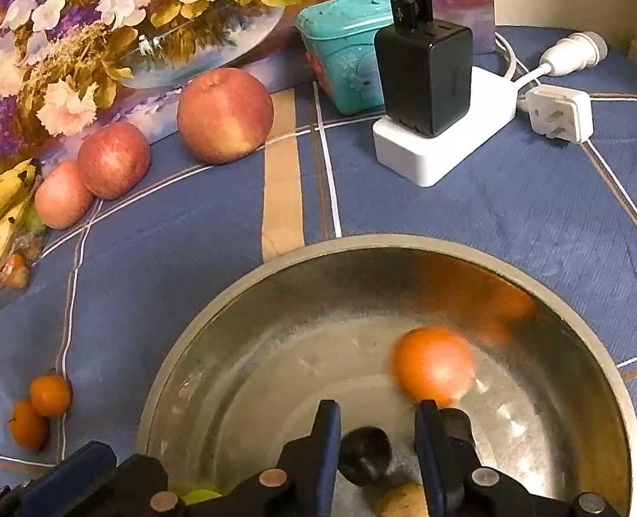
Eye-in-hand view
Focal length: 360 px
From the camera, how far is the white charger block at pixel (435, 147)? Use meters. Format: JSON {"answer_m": 0.200}
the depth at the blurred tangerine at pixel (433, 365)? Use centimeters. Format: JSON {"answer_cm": 14.6}
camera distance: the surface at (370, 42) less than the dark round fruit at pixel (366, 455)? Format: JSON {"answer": false}
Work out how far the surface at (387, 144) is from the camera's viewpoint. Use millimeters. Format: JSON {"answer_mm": 217}
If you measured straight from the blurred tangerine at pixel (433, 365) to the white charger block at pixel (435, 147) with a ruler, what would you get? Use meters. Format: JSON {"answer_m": 0.129}
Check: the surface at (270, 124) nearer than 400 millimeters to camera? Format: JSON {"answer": true}
